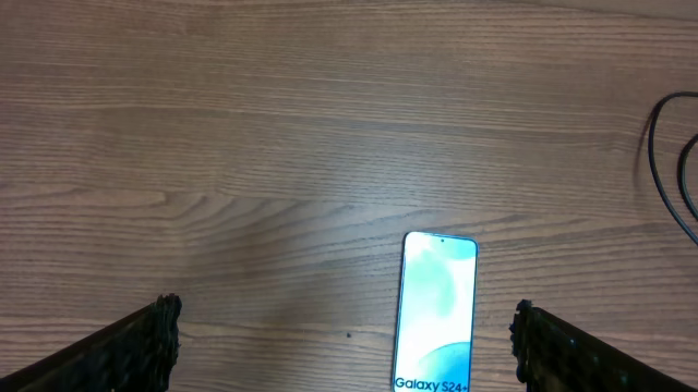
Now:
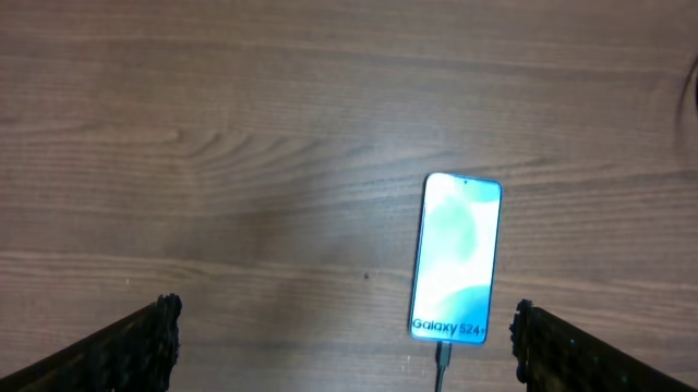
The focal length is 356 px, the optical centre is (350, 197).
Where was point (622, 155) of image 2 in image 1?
[588, 210]
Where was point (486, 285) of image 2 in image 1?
[467, 341]
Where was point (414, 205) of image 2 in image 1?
[395, 262]
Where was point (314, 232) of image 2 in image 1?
[297, 291]
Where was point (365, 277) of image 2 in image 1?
[348, 335]
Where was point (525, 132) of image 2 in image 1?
[497, 190]
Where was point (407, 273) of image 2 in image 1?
[389, 331]
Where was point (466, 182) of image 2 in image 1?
[442, 240]
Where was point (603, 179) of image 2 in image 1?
[572, 233]
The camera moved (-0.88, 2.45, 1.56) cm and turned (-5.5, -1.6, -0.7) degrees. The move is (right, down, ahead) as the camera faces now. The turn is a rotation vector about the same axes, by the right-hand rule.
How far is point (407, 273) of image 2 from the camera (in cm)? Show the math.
Same point in image 1: (389, 331)
Lens distortion: small
Corrected for the turn = (389, 331) rotated by (5.5, 1.6, 0.7) degrees = (396, 294)
Shift in y = 294 − 273 = 21 px
Pixels from centre = 294 − 197 = 97 px
Depth = (focal length × move down − pixels from centre × move ahead) ÷ shift = (356 × 2.45 − 97 × 1.56) ÷ 21 = (872.2 − 151.32) ÷ 21 = 720.88 ÷ 21 = 34.3 cm
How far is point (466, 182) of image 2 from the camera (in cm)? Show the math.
Same point in image 1: (442, 240)
Lens distortion: small
Corrected for the turn = (442, 240) rotated by (5.5, 1.6, 0.7) degrees = (452, 207)
Shift in y = 207 − 182 = 25 px
Pixels from centre = 207 − 197 = 10 px
Depth = (focal length × move down − pixels from centre × move ahead) ÷ shift = (356 × 2.45 − 10 × 1.56) ÷ 25 = (872.2 − 15.6) ÷ 25 = 856.6 ÷ 25 = 34.3 cm
